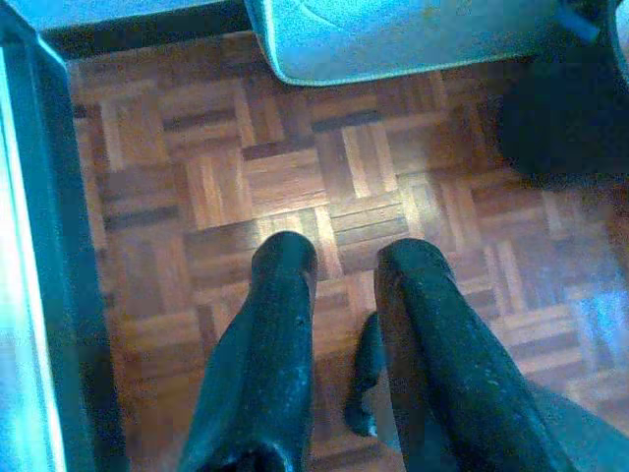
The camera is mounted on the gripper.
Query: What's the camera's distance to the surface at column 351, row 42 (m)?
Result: Its depth is about 0.585 meters.
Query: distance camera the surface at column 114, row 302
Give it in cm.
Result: Approximately 64.4 centimeters.
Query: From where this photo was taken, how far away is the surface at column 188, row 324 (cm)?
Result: The camera is 64.6 centimeters from the surface at column 188, row 324.
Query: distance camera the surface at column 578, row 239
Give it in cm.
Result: 69.2 centimeters, roughly.
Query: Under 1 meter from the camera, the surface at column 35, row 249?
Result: Yes.
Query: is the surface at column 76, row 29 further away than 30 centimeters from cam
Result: Yes.
